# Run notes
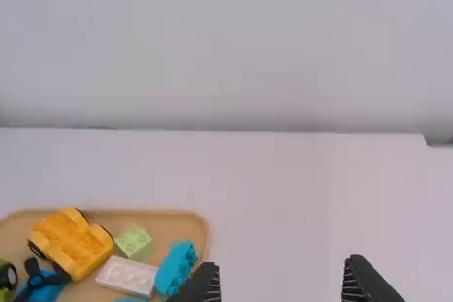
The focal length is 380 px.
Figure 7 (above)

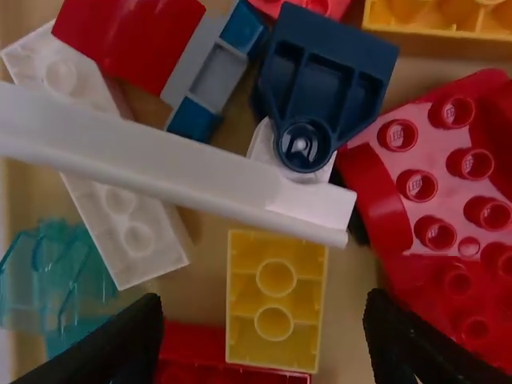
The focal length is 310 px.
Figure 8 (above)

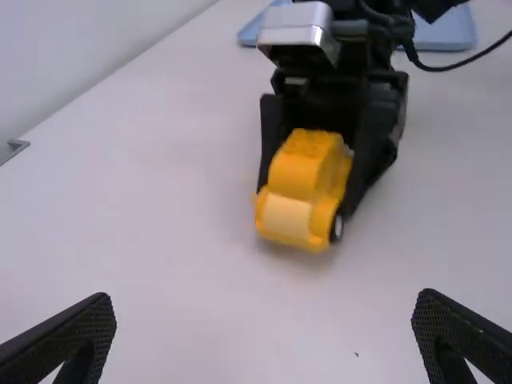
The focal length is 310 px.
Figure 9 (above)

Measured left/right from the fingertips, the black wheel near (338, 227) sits 50 mm right.
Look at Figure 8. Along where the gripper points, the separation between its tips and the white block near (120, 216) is 29 mm.
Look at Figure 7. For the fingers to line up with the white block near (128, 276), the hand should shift 165 mm left.
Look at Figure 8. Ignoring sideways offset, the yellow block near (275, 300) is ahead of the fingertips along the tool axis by 9 mm.
